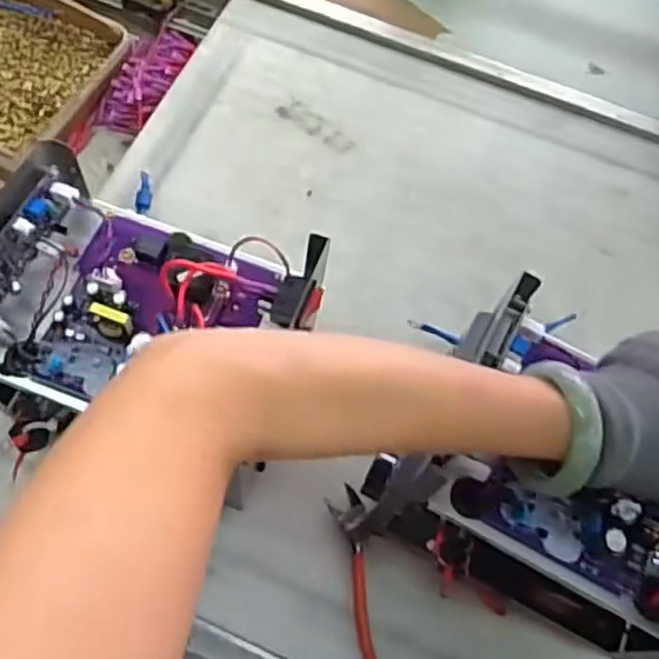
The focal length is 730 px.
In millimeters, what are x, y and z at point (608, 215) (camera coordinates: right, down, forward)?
(274, -113, 724)

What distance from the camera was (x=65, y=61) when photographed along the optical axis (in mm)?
802

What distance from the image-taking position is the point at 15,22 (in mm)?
818

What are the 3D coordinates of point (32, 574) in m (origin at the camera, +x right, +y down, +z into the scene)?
(-0.093, 0.076, 0.227)

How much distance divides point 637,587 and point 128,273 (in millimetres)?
377

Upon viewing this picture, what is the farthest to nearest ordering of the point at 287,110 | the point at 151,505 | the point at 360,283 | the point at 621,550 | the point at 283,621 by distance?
the point at 287,110 > the point at 360,283 > the point at 283,621 > the point at 621,550 > the point at 151,505

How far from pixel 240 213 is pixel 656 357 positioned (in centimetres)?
39.4

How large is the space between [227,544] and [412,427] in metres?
0.268

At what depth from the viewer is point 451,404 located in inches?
14.08

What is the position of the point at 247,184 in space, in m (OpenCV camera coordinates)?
(-0.081, -0.143, 0.701)

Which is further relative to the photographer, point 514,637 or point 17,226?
point 514,637

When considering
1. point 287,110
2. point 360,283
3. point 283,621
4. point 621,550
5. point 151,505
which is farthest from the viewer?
point 287,110

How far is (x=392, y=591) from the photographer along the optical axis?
1.870 feet

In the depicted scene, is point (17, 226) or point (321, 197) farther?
point (321, 197)

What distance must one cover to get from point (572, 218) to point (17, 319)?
0.520 meters

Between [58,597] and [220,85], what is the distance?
62.8 centimetres

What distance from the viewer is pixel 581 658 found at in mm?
566

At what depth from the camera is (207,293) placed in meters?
0.491

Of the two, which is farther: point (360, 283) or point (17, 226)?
point (360, 283)

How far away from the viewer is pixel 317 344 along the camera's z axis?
33.0cm

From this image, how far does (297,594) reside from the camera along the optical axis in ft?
1.864

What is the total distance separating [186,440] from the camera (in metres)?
0.282

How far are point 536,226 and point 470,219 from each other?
0.066 m
